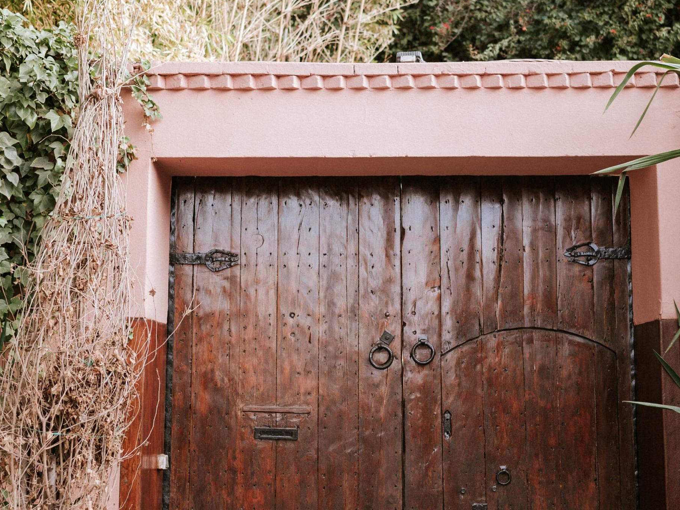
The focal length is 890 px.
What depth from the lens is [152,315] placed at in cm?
400

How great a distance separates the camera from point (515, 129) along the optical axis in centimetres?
384

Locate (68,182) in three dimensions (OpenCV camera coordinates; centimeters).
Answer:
(-106, -29, 360)

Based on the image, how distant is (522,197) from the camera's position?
4.17 m

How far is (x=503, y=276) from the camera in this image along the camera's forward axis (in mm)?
4148

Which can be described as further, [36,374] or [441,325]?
[441,325]

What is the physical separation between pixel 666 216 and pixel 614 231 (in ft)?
1.25

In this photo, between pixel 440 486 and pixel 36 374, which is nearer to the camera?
pixel 36 374

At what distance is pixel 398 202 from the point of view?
4.20 metres

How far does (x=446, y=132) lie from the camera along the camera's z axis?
12.7 feet

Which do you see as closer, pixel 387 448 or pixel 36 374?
pixel 36 374

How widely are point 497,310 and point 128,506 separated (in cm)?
178

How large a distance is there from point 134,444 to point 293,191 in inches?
51.2

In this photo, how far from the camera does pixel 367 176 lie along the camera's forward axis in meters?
4.21

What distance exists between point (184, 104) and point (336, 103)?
67cm

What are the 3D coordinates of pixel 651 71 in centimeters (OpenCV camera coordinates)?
(136, -80, 378)

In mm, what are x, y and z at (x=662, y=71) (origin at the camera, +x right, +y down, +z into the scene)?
(1413, -801, 3778)

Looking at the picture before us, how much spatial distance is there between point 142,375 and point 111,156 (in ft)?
3.01

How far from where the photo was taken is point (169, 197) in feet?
13.9

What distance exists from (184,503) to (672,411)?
2.15 metres

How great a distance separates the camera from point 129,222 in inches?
147
